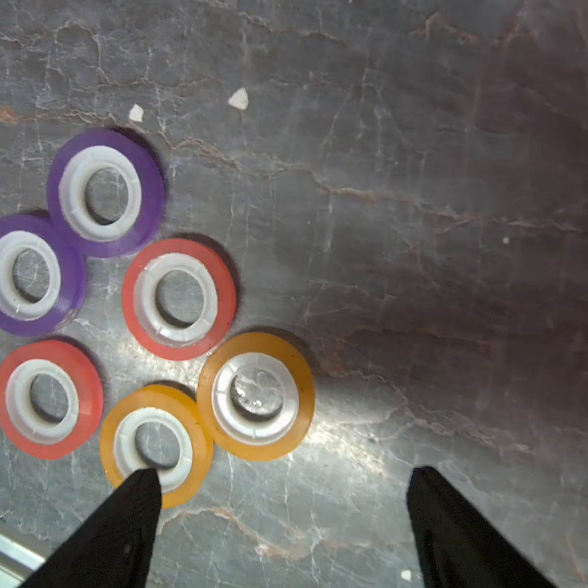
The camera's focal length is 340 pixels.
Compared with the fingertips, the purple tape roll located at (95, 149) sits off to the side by 0.084 m left.
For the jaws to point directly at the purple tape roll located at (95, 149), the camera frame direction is up.
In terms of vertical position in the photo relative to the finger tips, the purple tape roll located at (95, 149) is further up.
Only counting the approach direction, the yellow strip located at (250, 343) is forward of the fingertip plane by 0.069 m.
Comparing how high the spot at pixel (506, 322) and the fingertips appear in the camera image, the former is higher.
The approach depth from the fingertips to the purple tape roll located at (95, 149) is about 0.101 m.
